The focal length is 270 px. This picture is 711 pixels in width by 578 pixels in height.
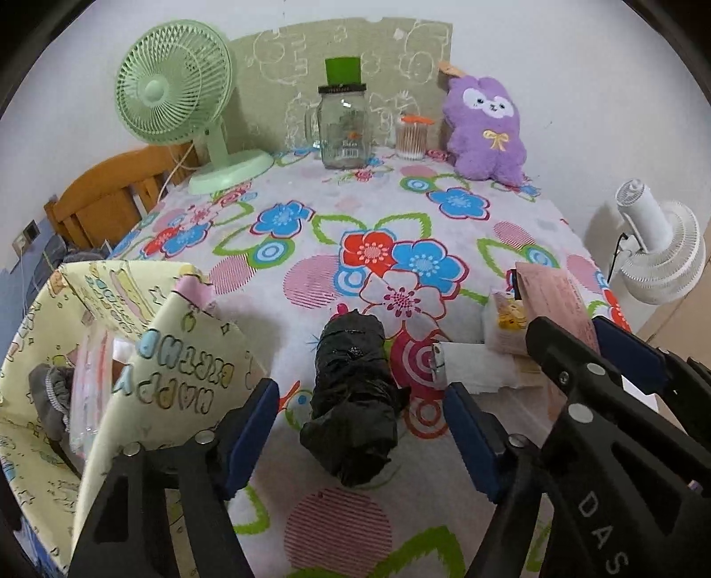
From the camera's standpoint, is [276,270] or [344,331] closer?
[344,331]

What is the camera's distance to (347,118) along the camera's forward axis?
328 millimetres

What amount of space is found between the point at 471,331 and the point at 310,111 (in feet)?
1.669

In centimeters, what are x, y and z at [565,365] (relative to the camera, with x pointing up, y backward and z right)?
(-1.8, -7.2, 7.0)

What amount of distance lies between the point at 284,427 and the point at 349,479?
0.061m

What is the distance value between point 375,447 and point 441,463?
0.194 ft

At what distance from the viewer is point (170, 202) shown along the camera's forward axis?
39.3 centimetres

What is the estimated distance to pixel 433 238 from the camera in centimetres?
26.3

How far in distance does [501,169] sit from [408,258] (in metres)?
0.266

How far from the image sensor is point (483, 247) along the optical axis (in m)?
0.254

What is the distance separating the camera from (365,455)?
0.101 meters

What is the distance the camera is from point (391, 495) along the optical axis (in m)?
0.123

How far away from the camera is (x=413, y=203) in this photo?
311mm

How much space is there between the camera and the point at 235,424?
8.0 cm

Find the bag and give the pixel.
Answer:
(89, 337)

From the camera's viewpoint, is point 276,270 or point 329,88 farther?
point 329,88

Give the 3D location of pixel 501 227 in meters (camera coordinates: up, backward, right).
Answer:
(0.098, -0.279, 0.167)

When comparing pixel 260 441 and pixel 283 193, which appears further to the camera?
pixel 283 193
